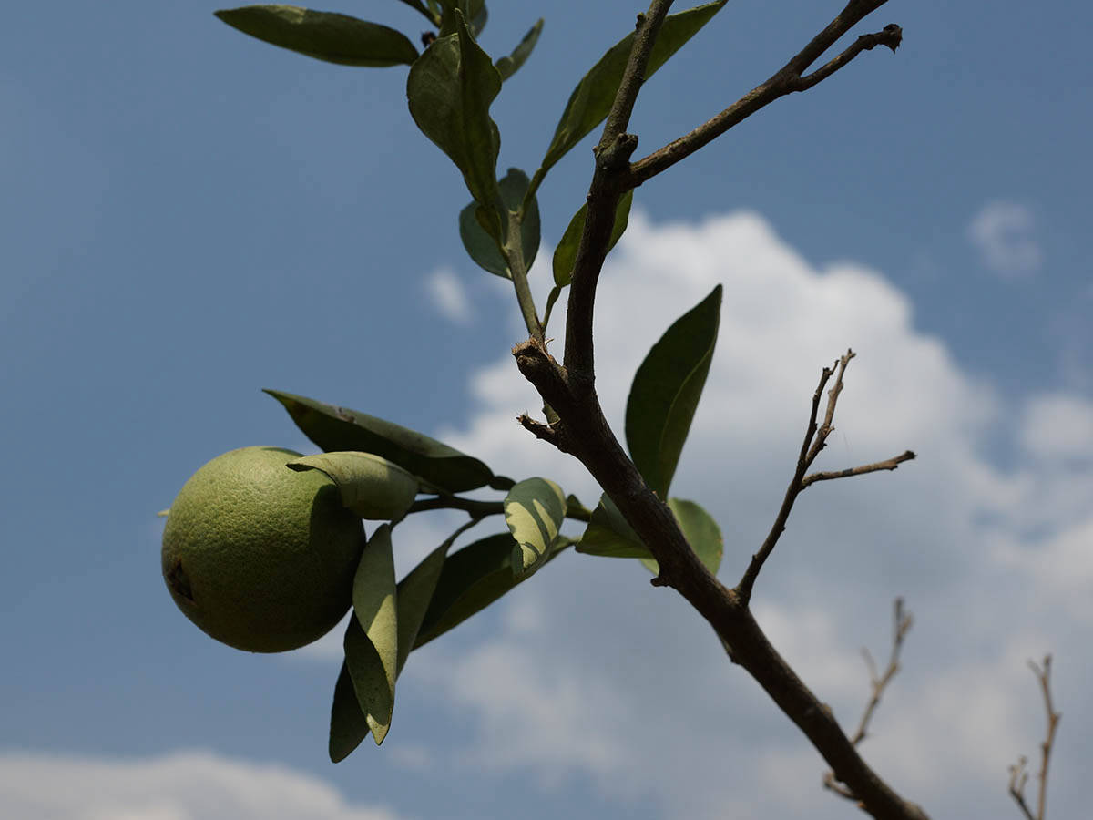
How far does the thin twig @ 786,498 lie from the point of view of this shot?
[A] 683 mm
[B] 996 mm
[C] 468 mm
C
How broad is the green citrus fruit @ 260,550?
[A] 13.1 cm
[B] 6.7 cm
B
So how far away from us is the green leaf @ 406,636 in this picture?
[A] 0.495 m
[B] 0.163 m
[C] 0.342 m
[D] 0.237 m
A
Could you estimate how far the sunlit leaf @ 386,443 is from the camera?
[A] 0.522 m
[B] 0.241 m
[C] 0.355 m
A
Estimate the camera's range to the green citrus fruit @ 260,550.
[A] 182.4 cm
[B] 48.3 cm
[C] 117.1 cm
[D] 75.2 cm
B
